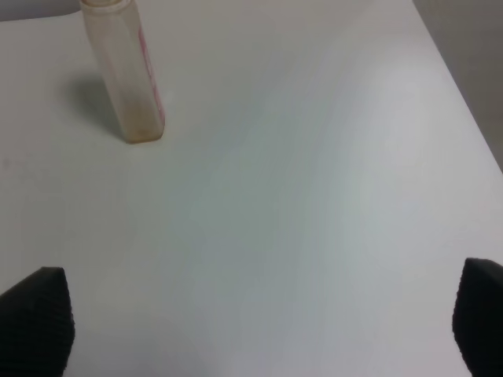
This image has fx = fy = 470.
Input: left or right of the gripper, the bottle at <112, 23>? Tell me briefly.
Output: Left, that's it.
Input: How far ahead of the fingertips is the bottle at <112, 23>, measured along the gripper's pointing direction, in millimeters? Tell me briefly.
Output: Close to 282 mm.
